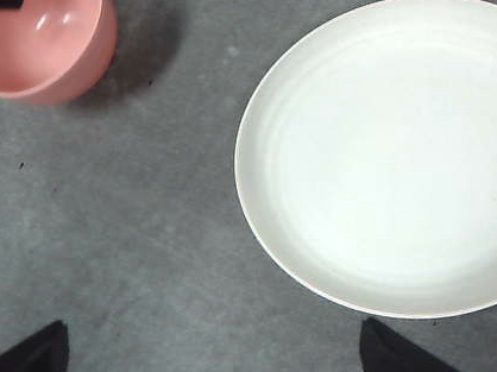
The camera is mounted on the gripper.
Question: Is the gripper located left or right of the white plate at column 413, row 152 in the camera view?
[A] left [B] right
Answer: A

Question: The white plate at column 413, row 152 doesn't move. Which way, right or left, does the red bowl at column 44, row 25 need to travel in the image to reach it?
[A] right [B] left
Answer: A

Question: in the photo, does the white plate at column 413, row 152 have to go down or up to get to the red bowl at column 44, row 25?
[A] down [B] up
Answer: B

